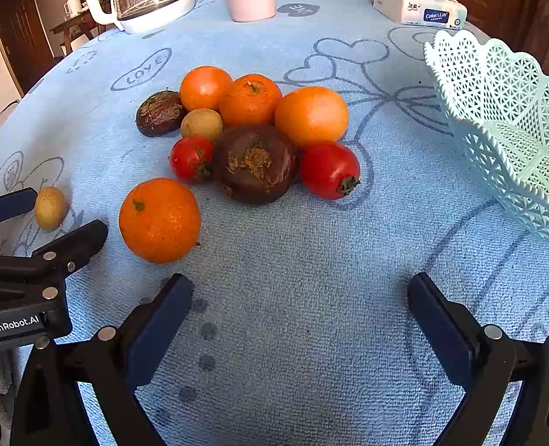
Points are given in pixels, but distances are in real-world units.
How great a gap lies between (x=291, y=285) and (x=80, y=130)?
0.234 metres

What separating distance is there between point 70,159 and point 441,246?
0.881 feet

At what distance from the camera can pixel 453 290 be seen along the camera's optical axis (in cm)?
10.2

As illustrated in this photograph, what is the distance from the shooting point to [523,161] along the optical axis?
5.03 inches

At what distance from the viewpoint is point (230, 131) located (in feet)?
0.428

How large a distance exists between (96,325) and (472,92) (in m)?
0.294

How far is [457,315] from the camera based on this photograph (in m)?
0.070

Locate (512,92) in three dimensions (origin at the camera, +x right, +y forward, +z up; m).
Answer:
(0.212, 0.145, 0.114)

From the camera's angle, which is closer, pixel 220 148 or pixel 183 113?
pixel 220 148

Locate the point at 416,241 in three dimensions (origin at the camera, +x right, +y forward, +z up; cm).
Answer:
(6.8, 11.6, -1.0)

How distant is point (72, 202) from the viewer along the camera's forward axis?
5.83 inches

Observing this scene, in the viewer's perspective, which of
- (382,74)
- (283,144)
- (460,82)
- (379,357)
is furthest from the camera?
(382,74)

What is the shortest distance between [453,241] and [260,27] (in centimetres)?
30.7

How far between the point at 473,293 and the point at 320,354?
0.255 feet

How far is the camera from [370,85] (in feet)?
0.589

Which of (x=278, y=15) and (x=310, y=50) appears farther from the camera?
(x=278, y=15)

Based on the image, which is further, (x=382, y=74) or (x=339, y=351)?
(x=382, y=74)

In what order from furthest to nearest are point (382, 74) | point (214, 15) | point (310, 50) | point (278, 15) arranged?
point (214, 15) > point (278, 15) > point (310, 50) > point (382, 74)

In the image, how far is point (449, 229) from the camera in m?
0.116

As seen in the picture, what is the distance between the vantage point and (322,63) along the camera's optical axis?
202 mm

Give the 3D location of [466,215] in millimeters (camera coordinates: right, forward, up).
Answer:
(104, 118, 2)

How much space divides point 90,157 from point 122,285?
117 mm

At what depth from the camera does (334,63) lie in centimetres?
20.0
